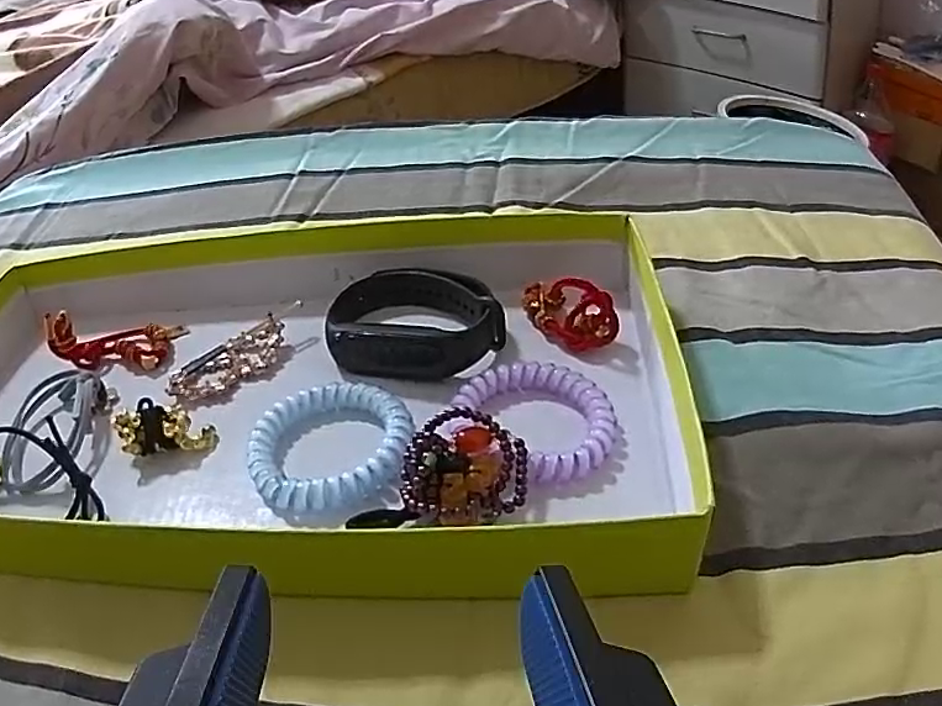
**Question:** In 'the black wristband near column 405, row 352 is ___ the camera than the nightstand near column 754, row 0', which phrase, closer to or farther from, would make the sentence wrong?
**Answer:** farther from

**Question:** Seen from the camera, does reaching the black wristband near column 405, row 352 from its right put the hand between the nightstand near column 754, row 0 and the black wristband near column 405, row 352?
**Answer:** yes

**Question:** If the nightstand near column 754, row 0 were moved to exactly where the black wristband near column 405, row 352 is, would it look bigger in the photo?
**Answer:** yes

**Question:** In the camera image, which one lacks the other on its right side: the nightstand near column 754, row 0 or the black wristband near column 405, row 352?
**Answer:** the nightstand

